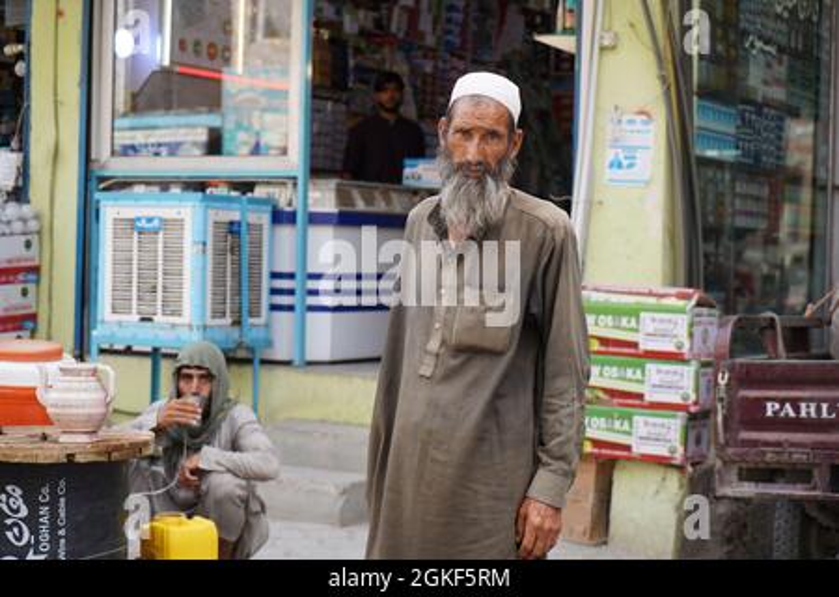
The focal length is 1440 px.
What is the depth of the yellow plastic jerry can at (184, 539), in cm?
468.4
